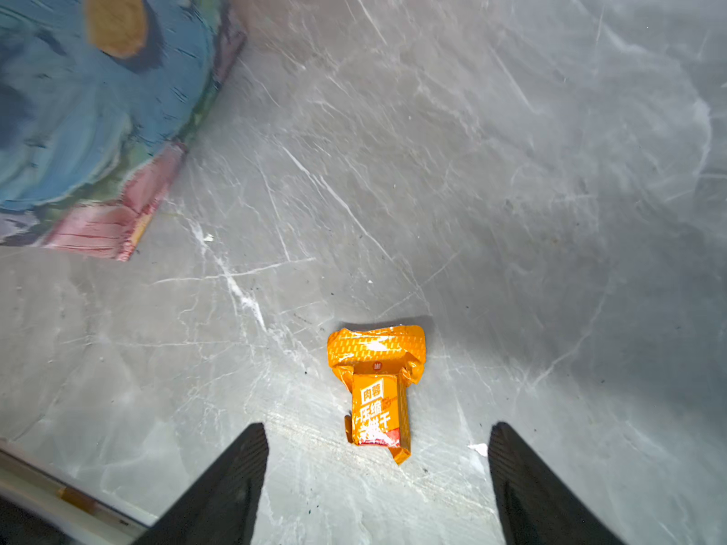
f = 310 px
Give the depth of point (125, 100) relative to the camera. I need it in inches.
~7.2 in

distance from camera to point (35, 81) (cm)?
~14.1 cm

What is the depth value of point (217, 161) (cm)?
~26.1 cm

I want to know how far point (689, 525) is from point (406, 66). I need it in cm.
~34.0 cm

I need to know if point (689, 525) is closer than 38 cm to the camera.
yes

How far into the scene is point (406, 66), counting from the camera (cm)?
~23.9 cm

